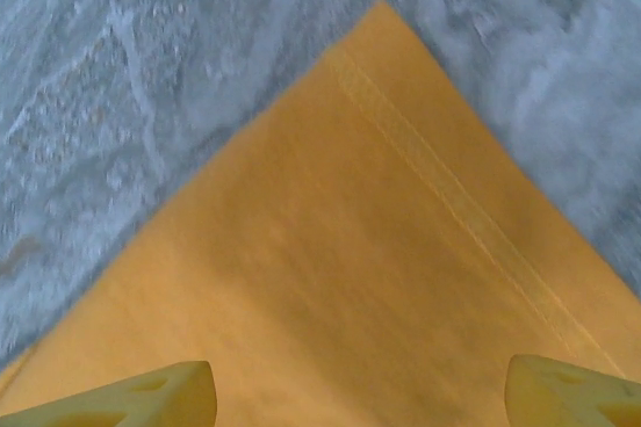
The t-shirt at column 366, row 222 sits 0.045 m from the gripper's fingertips.
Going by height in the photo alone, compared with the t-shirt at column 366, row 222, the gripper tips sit lower.
